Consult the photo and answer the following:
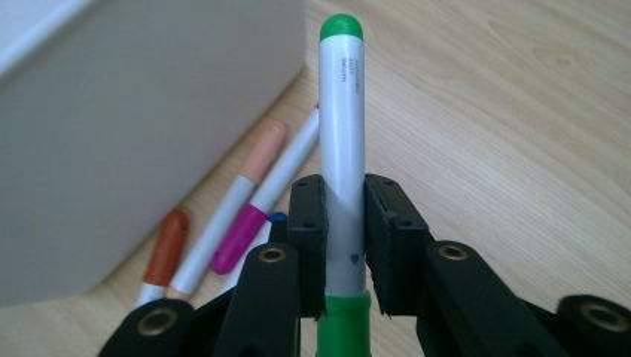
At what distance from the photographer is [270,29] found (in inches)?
6.69

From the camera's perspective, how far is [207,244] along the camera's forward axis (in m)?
0.202

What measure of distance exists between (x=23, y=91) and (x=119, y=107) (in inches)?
1.26

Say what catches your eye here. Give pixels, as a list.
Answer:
- blue cap (276, 217)

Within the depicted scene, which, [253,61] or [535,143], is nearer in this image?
[253,61]

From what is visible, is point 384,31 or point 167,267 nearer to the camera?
point 167,267

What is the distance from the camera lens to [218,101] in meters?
0.173

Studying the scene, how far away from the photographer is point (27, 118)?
9.7cm

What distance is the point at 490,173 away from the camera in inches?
8.67

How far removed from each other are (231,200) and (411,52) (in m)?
0.174

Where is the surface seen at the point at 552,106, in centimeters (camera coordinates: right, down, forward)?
(17.2, -5.2, 23.2)

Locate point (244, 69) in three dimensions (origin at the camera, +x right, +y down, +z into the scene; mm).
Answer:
(-38, -59, 173)

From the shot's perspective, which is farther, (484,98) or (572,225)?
(484,98)

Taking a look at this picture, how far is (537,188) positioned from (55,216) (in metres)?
0.271

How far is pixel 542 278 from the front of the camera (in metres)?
0.200

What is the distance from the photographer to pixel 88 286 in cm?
19.3

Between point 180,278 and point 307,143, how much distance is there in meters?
0.117

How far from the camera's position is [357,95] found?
10.4 cm
